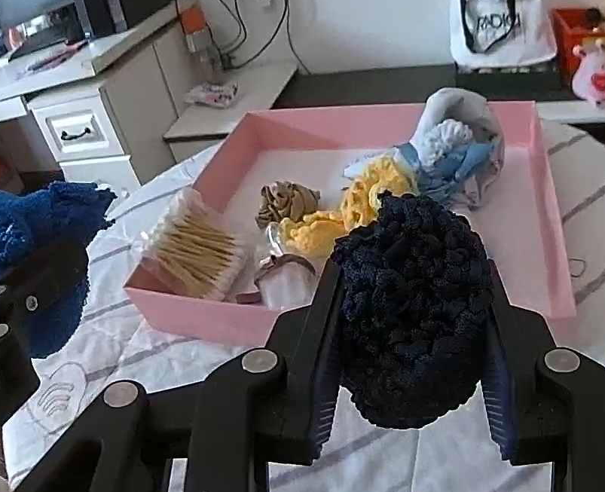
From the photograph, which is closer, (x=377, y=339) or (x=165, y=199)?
(x=377, y=339)

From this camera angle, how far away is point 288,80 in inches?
54.63

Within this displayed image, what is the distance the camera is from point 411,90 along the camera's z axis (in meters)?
1.24

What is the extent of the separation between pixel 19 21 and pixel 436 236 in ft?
6.72

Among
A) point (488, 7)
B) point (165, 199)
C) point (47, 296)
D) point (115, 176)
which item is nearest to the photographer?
point (47, 296)

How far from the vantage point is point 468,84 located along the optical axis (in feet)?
3.72

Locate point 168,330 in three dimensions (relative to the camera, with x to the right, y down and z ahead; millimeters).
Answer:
(-104, 67, 344)

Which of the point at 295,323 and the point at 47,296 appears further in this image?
the point at 47,296

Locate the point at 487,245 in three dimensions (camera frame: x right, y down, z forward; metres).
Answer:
(0.137, 0.002, 0.329)

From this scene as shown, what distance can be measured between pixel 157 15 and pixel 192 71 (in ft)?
0.77

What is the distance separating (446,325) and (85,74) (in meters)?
1.21

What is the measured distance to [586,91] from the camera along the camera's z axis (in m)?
0.97

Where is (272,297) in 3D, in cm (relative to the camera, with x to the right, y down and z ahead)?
(-2.1, 3.5, 31.4)

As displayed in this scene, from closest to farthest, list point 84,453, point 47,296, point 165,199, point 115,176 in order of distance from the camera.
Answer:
point 84,453 < point 47,296 < point 165,199 < point 115,176

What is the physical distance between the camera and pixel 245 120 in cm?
48.4

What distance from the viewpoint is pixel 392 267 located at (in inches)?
4.12

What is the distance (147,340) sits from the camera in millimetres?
348

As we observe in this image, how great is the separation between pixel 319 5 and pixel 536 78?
700 millimetres

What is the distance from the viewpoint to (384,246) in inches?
4.28

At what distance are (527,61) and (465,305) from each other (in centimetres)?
124.6

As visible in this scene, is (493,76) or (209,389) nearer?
(209,389)

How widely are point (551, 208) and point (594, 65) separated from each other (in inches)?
36.95

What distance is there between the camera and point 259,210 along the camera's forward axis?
0.43m
